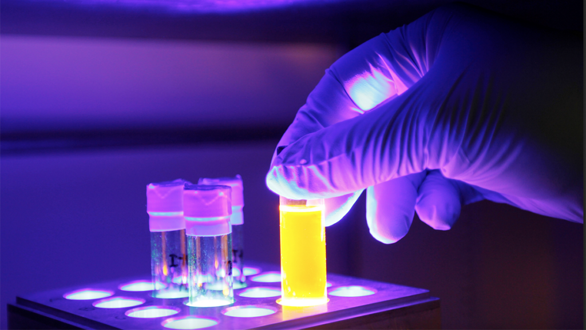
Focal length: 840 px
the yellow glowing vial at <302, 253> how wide Around 1.5 centimetres across.
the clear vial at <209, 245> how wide It's about 1.6 centimetres across.
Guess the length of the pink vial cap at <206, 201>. It's 1.7 centimetres long.
